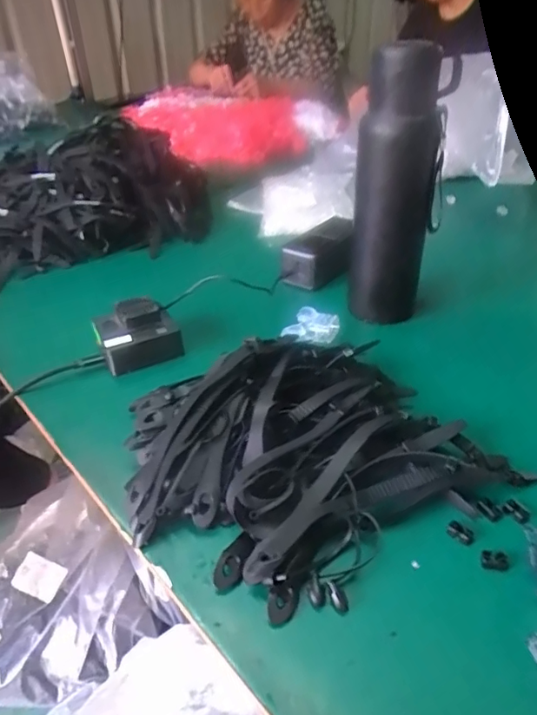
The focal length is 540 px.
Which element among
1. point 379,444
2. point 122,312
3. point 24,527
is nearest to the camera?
point 379,444

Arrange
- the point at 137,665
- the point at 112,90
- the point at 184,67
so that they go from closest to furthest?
the point at 137,665
the point at 112,90
the point at 184,67

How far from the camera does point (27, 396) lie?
1.716 feet

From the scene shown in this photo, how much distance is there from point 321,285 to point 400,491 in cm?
34.2

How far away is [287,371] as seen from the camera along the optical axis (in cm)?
45.4

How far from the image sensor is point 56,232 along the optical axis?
75.7 centimetres

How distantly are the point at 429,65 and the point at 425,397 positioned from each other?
0.970ft

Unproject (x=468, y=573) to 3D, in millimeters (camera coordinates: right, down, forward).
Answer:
(131, 142, 352)

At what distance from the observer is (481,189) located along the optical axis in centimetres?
98.5

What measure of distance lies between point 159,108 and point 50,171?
78.1cm

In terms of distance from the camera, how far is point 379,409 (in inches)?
17.28

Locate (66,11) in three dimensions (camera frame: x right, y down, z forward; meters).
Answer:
(-0.468, -0.803, 1.245)

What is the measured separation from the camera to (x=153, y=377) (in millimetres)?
549

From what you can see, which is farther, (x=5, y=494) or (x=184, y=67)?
(x=184, y=67)

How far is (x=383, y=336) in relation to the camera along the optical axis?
58.3 centimetres

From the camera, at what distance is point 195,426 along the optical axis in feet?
1.32

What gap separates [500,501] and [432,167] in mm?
317

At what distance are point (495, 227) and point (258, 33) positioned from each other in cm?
129.0

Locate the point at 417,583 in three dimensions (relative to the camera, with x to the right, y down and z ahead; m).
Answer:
(0.096, 0.147, 0.348)

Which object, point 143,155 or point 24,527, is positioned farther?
point 24,527

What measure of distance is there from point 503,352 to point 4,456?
1089 millimetres

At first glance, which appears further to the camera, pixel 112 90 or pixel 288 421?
pixel 112 90

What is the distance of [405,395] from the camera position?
496 mm
